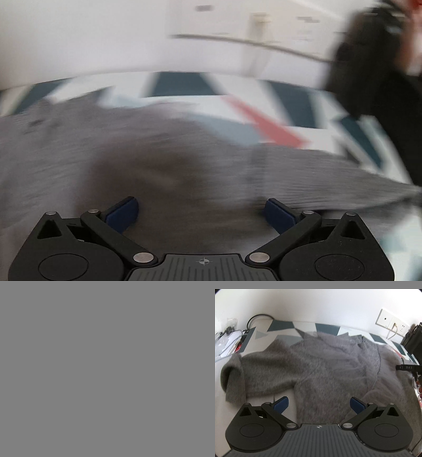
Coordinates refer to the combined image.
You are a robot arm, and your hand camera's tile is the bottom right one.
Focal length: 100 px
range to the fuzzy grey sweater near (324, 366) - 21.4 cm
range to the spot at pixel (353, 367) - 22.0 cm
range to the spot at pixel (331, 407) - 16.6 cm
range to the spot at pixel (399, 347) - 41.7 cm
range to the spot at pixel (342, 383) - 19.8 cm
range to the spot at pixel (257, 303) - 24.9 cm
